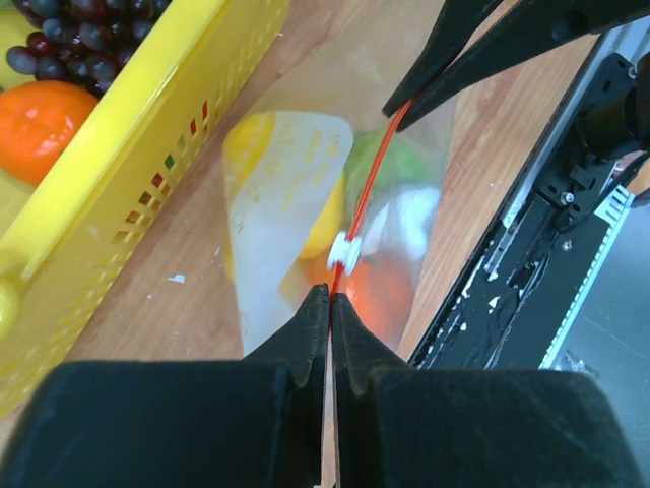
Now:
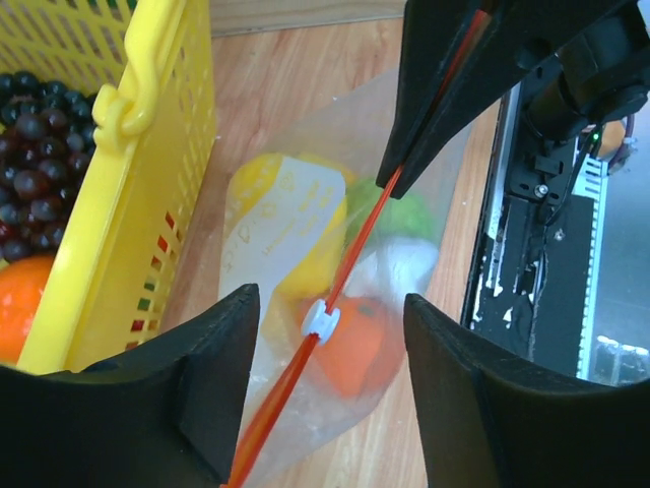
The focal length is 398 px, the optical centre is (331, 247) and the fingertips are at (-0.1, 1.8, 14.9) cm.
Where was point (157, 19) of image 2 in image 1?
out of view
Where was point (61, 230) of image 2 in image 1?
[103, 65]
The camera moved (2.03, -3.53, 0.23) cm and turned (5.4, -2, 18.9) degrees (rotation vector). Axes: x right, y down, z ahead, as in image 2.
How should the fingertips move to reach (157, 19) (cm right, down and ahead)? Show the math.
In image 1: out of view, so can't triangulate
Depth: about 15.4 cm
Right of the camera = (x - centre x) * depth / focal length = (157 - 331) * 15.4 / 398 = -6.7 cm
Down from the camera = (y - centre y) * depth / focal length = (19 - 247) * 15.4 / 398 = -8.8 cm
Offset = (right, down, depth) - fingertips = (-6.7, -8.8, 15.4) - (-0.1, 1.8, 14.9) = (-6.6, -10.6, 0.5) cm
If I closed now, would that point be between the fingertips? no
